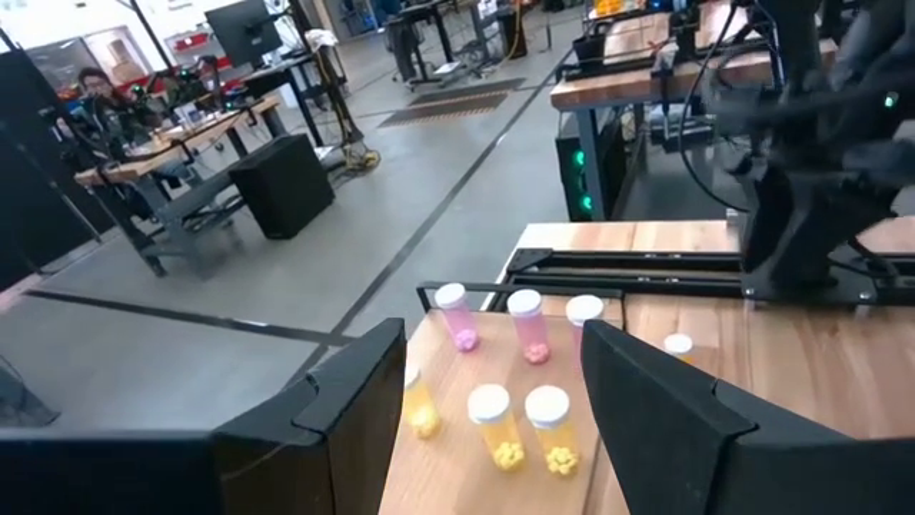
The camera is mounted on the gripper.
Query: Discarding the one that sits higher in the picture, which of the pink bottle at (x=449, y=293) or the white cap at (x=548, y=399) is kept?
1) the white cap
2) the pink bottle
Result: 1
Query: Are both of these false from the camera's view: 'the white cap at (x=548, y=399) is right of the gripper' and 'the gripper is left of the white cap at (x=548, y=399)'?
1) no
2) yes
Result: 1
